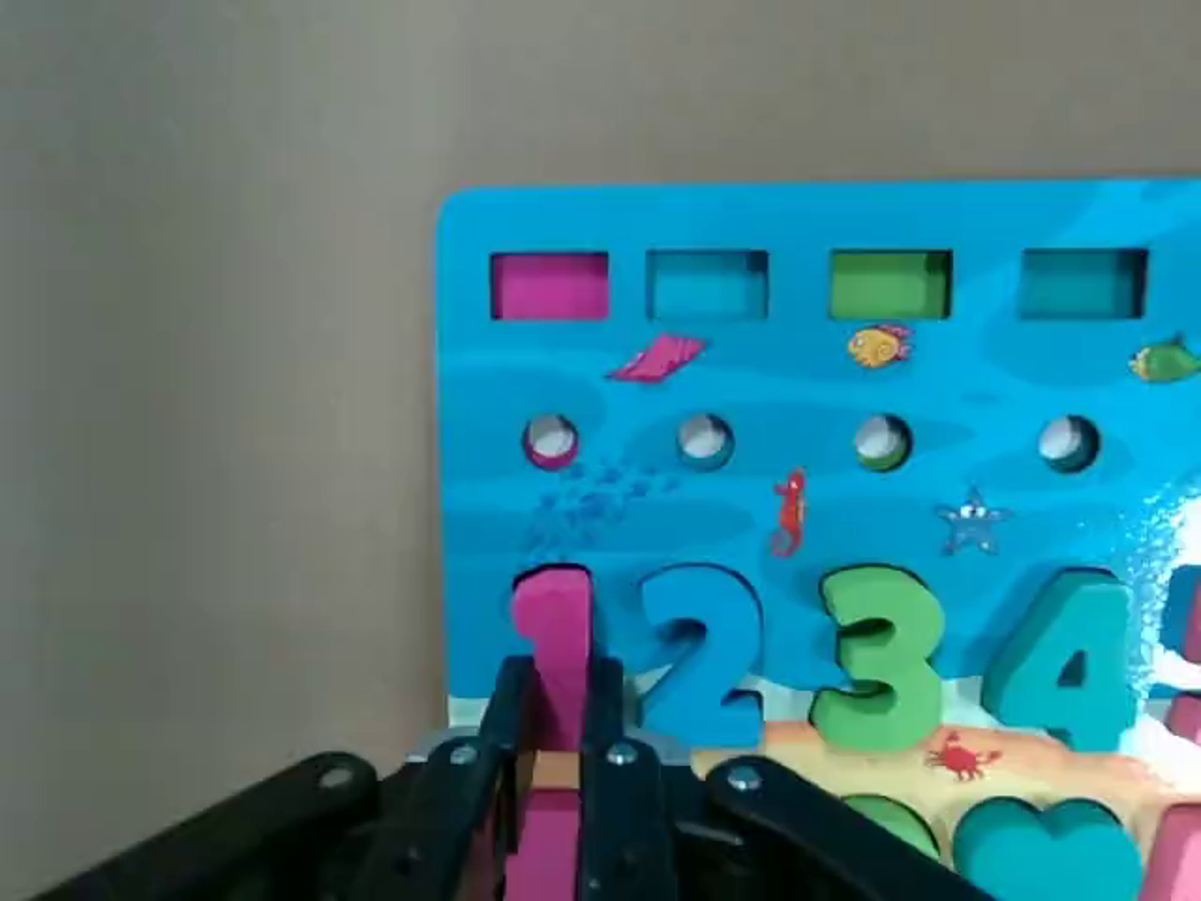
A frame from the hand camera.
Assuming the axes x right, y up, z backward, what is the location of the pink square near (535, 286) in cm relative to the camera?
(-1.4, 3.7, -15.5)
Taking the camera as the origin, where is the teal heart? Express it as x, y, z in cm along x right, y up, z backward.
(10.3, -8.5, -15.9)
